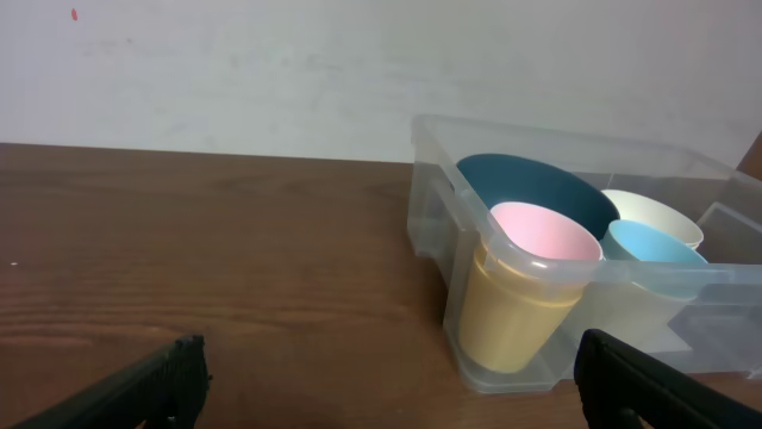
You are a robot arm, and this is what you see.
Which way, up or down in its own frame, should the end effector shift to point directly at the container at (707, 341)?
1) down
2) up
1
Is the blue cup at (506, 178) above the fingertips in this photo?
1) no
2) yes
2
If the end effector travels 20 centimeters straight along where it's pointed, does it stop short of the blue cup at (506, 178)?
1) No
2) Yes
2
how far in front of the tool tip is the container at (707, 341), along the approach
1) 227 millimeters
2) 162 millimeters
2
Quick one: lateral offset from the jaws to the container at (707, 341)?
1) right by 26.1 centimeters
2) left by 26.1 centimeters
1
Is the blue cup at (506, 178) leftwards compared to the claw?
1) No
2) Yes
1
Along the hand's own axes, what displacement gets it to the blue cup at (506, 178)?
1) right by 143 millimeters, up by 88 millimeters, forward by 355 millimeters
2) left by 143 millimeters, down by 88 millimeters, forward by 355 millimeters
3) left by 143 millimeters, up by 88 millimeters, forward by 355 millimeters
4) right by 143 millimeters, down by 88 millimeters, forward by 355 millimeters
4
